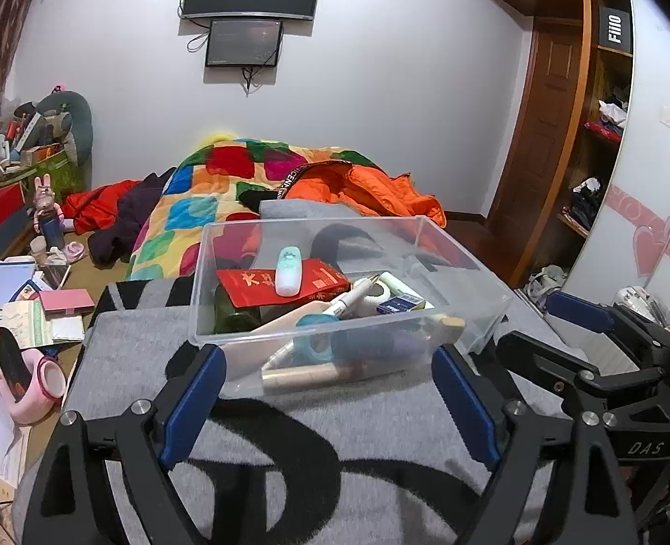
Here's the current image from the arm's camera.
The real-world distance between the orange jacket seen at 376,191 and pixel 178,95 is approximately 145.9 cm.
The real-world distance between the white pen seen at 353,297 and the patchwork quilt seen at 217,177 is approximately 65.0 cm.
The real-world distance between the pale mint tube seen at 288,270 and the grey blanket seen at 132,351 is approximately 16.8 cm.
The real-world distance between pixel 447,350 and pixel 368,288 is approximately 17.3 cm.
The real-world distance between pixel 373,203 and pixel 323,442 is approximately 47.6 cm.
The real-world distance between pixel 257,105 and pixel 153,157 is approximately 71.3 cm.
